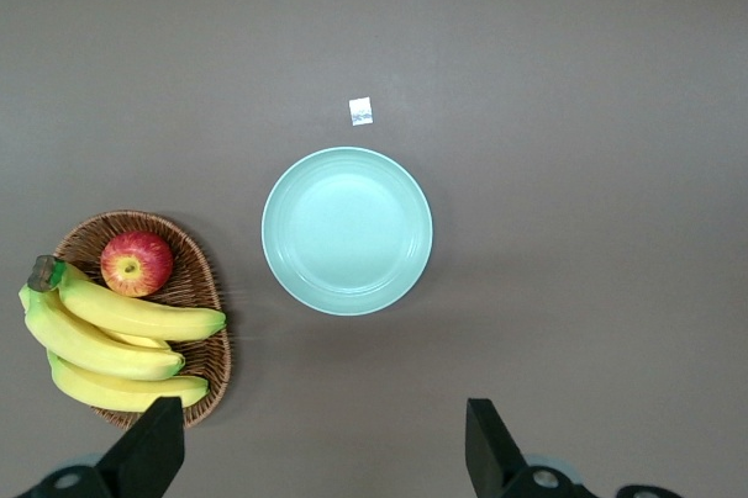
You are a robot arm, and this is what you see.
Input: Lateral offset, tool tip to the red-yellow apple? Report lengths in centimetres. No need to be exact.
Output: Left: 23 centimeters
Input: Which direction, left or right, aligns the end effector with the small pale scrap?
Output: Right
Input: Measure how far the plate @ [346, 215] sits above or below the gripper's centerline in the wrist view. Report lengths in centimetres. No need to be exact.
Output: Up: 4 centimeters
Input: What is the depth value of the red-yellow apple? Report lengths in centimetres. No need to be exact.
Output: 52 centimeters
